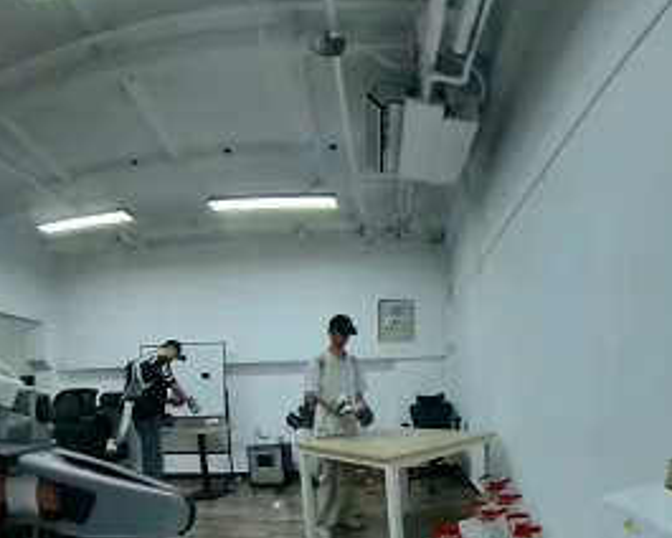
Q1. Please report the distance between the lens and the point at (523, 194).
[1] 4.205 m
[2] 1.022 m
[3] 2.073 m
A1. [3]

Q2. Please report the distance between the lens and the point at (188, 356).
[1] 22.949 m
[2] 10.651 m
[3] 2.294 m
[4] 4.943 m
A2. [4]

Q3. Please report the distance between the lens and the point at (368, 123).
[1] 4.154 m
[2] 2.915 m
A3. [2]

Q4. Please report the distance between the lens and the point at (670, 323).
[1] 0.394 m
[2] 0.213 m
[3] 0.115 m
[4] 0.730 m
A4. [4]

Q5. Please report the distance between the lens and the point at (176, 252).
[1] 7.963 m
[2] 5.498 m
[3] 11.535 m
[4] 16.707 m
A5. [2]

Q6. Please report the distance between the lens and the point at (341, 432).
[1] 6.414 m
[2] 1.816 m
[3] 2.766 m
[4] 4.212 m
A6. [3]

